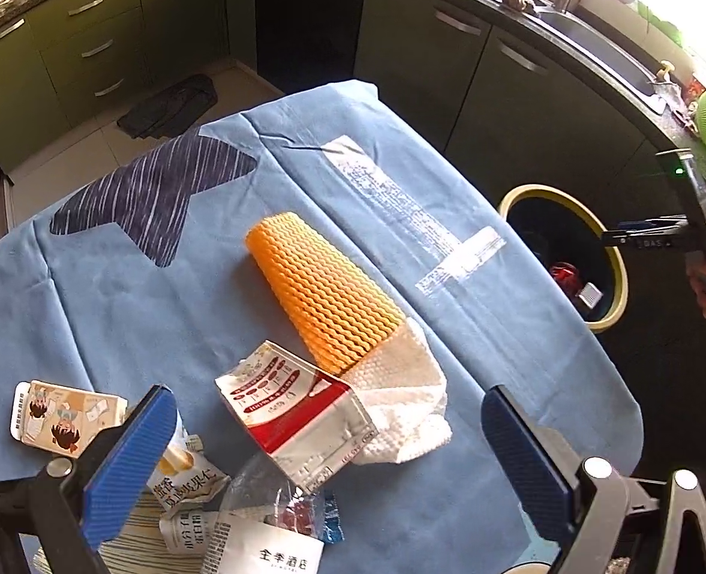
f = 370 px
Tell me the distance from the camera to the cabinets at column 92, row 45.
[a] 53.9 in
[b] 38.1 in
b
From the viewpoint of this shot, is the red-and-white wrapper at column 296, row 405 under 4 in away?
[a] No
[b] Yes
a
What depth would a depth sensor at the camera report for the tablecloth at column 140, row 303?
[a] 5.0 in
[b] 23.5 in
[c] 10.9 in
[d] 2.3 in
c
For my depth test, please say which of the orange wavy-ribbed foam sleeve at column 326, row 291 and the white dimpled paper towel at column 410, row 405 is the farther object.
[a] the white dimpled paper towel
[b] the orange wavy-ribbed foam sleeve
b
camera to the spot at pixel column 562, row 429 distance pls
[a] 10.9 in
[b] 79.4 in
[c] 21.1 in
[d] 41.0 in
a
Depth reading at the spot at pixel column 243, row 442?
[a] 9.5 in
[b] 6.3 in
a
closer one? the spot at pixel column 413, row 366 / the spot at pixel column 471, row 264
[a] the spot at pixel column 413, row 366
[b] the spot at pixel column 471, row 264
a
